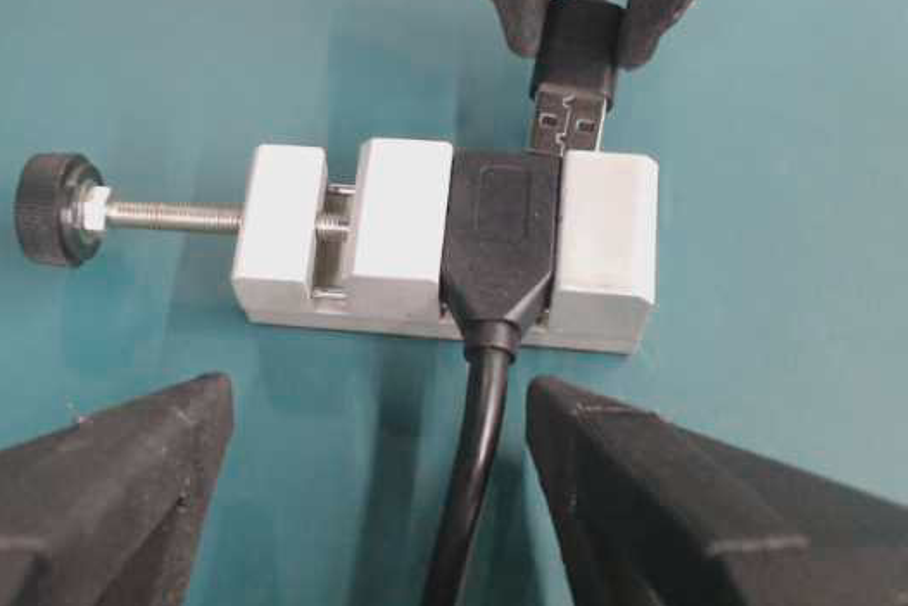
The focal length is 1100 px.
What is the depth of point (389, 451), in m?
0.18
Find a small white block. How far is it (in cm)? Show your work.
Pixel: (277, 240)
Endpoints: (268, 307), (290, 145)
Apparent size = sqrt((290 - 268)**2 + (307 - 145)**2) = 163 px
True size ~ 2.7 cm
Depth = focal length * true size / apparent size = 1100 * 2.7 / 163 = 18.2 cm
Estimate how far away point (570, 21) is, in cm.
18.2
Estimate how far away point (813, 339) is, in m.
0.18
